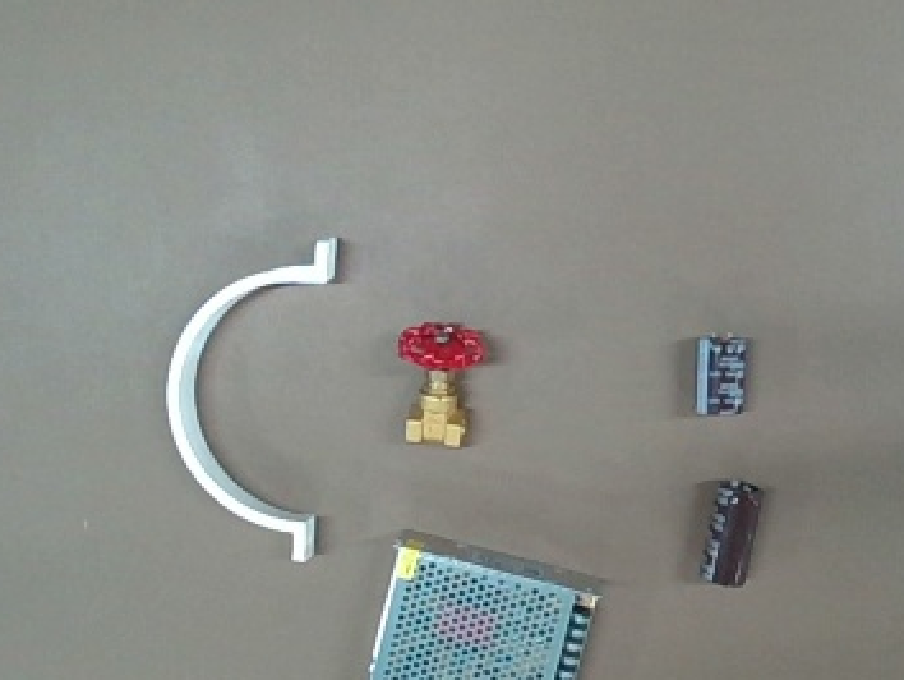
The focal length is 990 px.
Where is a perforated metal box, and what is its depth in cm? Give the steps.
Pixel: (483, 630)
Edges: (384, 613), (578, 662)
Span in the image = sqrt((578 - 384)^2 + (662 - 613)^2) = 200 px
Physical span ≈ 12.4 cm
Distance = focal length * physical span / span in the image = 990 * 12.4 / 200 = 61.4 cm
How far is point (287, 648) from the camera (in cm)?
64.2
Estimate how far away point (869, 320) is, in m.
0.628
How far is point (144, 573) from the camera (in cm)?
63.5
